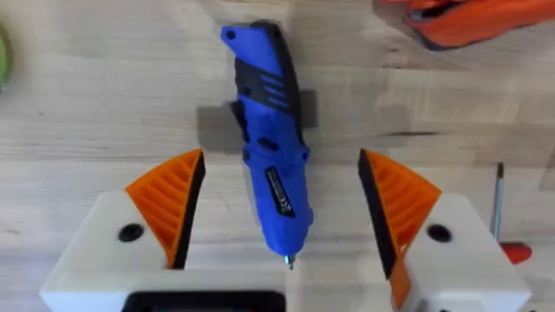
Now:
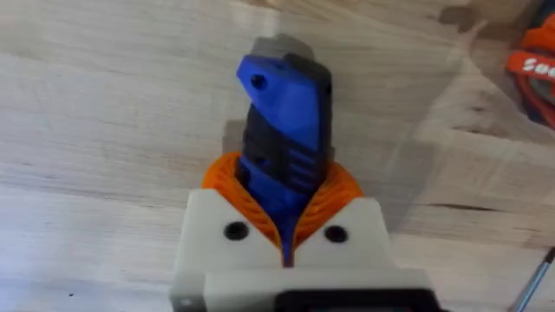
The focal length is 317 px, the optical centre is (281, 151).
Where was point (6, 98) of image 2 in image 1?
[79, 88]
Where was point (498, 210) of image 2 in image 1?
[440, 132]
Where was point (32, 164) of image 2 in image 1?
[92, 138]
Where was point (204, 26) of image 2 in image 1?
[202, 19]
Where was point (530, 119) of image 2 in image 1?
[431, 50]
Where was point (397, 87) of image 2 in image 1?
[334, 42]
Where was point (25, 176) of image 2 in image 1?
[87, 149]
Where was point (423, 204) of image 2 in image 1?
[381, 134]
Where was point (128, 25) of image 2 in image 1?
[156, 26]
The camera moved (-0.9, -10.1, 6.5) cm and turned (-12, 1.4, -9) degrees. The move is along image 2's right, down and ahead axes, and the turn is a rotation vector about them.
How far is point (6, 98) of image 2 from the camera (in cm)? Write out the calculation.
Match in image 1: (79, 88)
Lens distortion: small
With the camera's turn undone = (79, 88) rotated by (12, -1.4, 9) degrees = (70, -22)
Disparity in y = -22 - 98 = -120 px
Pixels from centre = -22 - 151 = -173 px
Depth = (focal length * move down - pixels from centre * move ahead) / disparity = (317 * (-10.1) - (-173) * 6.5) / (-120) = (-3201.7 - (-1124.5)) / (-120) = -2077.2 / (-120) = 17.3 cm
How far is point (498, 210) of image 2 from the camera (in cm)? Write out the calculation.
Match in image 1: (440, 132)
Lens distortion: small
With the camera's turn undone = (440, 132) rotated by (12, -1.4, 9) degrees = (441, 90)
Disparity in y = 90 - 210 = -120 px
Pixels from centre = 90 - 151 = -61 px
Depth = (focal length * move down - pixels from centre * move ahead) / disparity = (317 * (-10.1) - (-61) * 6.5) / (-120) = (-3201.7 - (-396.5)) / (-120) = -2805.2 / (-120) = 23.4 cm
